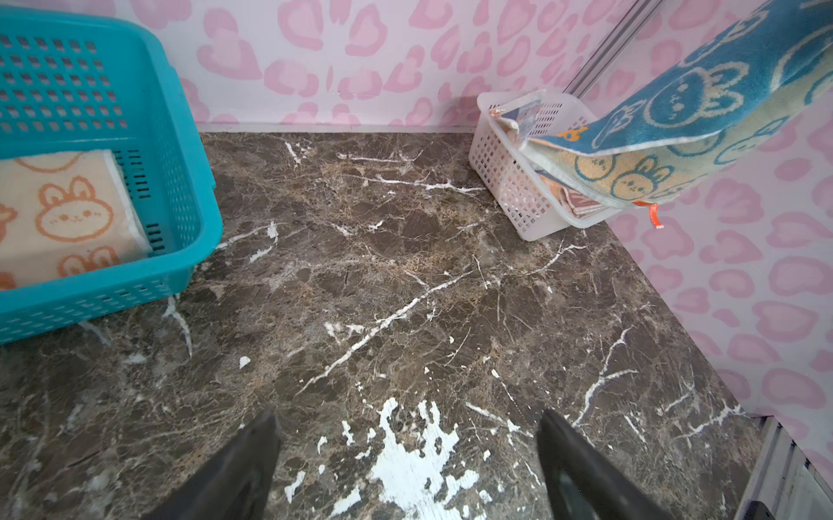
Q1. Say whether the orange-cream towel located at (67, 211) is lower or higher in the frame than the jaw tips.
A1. higher

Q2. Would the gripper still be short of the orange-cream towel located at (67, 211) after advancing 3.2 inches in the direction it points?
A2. yep

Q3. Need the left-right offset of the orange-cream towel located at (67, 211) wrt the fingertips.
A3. 11.9 inches left

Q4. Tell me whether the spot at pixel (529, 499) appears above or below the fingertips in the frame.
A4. below

